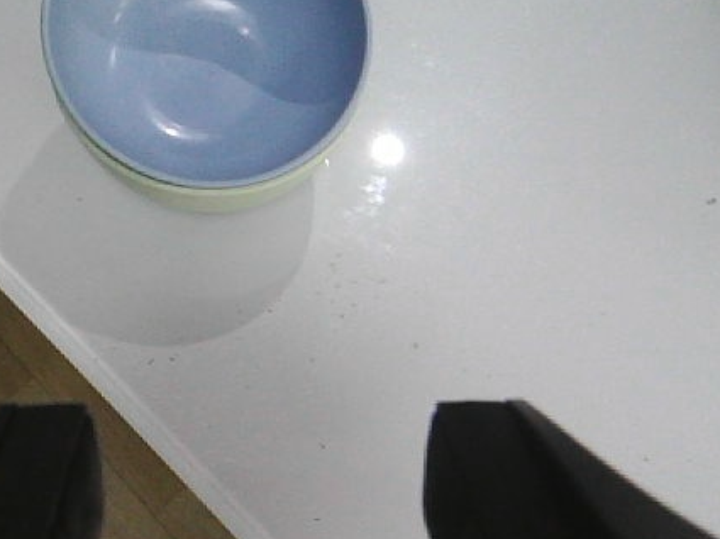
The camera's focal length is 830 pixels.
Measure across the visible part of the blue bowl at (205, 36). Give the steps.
Physical size ~ 13.2 cm
Edge pixels: (43, 31), (366, 31)
Size in the image = 366 - 43 = 323 px
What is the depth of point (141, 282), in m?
0.37
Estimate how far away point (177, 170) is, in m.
0.37
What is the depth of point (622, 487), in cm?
8.9
